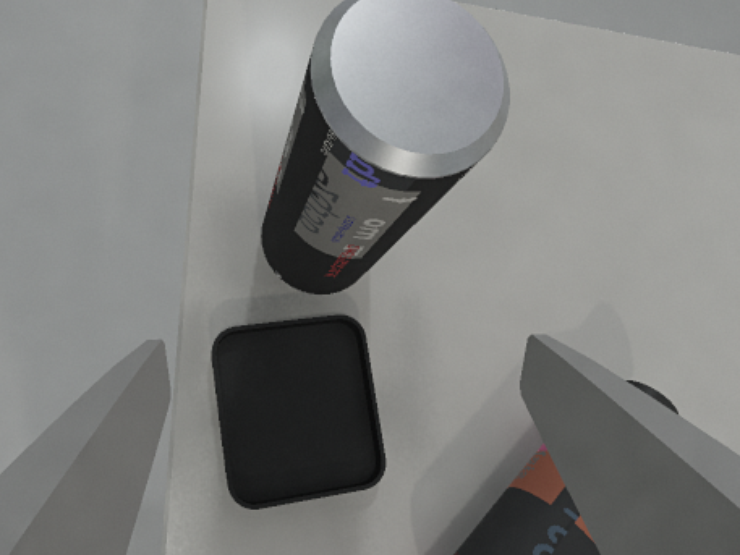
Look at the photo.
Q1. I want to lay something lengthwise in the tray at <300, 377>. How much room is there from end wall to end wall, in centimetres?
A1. 7.3

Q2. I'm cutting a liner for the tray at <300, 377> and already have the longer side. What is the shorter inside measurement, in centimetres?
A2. 6.4

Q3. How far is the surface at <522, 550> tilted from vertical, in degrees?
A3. 53

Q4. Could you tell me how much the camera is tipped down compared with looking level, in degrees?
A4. 68

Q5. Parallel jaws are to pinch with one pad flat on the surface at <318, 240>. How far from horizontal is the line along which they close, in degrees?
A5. 0

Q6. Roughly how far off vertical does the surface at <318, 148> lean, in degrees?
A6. 0

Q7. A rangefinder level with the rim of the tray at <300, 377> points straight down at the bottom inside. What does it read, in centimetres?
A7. 0.9

